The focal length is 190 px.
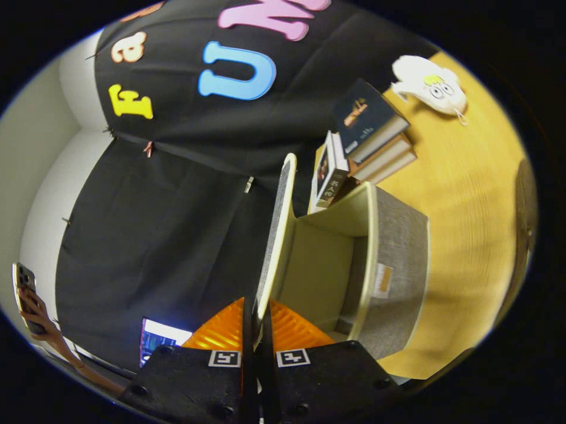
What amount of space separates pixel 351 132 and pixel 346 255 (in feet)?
1.029

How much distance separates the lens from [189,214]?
1030mm

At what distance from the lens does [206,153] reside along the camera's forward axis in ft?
3.550

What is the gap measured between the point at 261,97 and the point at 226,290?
1.108 m

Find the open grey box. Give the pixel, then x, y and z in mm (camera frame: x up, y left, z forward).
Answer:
(400, 259), at (-59, -136, 187)

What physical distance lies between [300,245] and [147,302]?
40.22 inches

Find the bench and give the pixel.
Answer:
(464, 194)

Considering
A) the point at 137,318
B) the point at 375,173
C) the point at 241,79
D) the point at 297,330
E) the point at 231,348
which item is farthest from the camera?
the point at 137,318

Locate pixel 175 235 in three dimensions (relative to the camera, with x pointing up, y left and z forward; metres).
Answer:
(-0.152, 0.598, 0.963)

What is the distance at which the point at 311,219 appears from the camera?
1.153 feet

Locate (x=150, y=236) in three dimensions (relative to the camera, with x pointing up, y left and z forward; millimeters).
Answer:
(-156, 754, 911)

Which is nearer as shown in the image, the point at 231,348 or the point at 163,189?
the point at 231,348

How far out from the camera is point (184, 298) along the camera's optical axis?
2.819 ft

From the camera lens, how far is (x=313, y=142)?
0.861 metres

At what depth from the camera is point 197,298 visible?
2.896 ft

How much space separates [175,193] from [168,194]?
0.047 m

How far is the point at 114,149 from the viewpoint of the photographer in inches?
38.75

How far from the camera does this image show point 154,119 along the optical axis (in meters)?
0.841

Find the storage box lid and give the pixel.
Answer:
[277,235]

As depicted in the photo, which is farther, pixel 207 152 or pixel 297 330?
pixel 207 152
